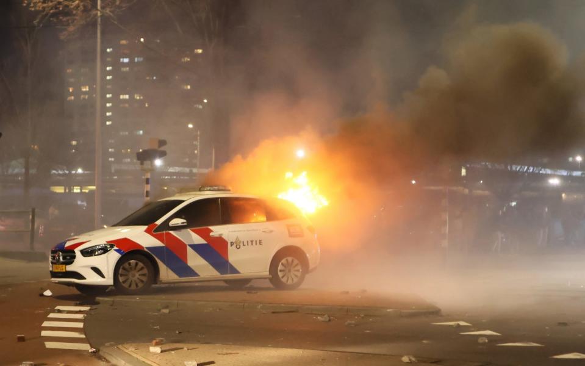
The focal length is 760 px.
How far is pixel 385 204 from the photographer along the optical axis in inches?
955

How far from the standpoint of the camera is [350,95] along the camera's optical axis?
2144 cm

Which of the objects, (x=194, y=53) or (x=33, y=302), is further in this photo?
(x=194, y=53)

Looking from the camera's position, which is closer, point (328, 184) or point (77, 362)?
point (77, 362)

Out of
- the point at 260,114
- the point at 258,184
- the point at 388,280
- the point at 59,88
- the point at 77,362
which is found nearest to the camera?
the point at 77,362

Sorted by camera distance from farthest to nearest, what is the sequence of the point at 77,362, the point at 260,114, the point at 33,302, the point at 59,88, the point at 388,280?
the point at 59,88, the point at 260,114, the point at 388,280, the point at 33,302, the point at 77,362

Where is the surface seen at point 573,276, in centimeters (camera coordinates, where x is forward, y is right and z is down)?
(1738, 638, 212)

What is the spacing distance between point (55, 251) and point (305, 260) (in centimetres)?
408

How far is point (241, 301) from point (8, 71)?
31.2m

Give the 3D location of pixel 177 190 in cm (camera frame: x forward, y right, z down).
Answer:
(1562, -235, 14)

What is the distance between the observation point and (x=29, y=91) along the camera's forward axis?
38.2 m

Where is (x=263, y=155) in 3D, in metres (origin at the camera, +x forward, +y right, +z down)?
(20.09, -0.77, -0.71)

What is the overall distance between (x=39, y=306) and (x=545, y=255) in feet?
63.9

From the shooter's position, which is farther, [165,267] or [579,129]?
[579,129]

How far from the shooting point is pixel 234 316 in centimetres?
1013

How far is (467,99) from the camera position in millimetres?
18344

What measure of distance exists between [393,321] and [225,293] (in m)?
3.20

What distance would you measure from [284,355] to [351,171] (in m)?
13.1

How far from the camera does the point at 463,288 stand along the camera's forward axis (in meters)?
14.6

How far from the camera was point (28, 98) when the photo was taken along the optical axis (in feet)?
126

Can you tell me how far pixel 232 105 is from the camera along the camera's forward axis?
2300cm

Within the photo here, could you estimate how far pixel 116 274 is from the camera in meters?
11.5

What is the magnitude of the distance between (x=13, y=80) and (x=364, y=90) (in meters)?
23.7
